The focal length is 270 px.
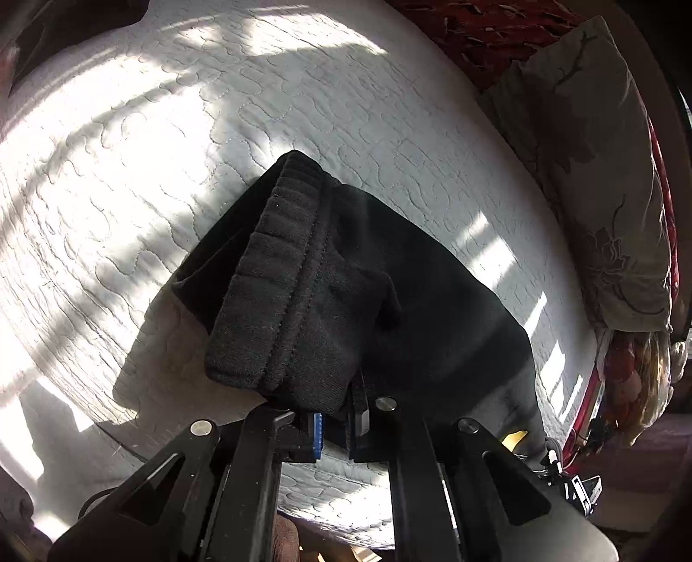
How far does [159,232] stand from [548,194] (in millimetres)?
500

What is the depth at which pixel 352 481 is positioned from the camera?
15.5 cm

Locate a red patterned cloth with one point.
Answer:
[484, 30]

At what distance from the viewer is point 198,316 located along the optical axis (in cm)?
11.3

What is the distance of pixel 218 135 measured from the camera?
0.410 ft

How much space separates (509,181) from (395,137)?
0.187 meters

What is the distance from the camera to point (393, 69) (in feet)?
0.642

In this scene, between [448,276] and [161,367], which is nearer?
[161,367]

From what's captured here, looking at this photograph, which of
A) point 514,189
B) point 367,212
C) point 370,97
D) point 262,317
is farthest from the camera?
point 514,189

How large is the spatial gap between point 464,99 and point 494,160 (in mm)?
90

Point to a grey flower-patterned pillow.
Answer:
(606, 194)

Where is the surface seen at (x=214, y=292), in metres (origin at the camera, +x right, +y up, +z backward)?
(-0.054, -0.004, -0.110)

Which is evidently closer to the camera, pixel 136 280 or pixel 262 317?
pixel 262 317

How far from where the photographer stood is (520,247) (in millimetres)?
250

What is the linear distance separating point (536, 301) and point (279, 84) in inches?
13.79

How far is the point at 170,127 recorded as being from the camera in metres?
0.112

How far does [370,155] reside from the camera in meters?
0.170

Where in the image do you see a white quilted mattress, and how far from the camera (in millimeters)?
[216,129], 125 millimeters

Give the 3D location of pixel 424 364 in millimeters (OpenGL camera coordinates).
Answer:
(59, -53, -162)

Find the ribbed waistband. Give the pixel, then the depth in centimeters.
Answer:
(268, 281), 9.0 centimeters

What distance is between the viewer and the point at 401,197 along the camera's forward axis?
6.97 inches
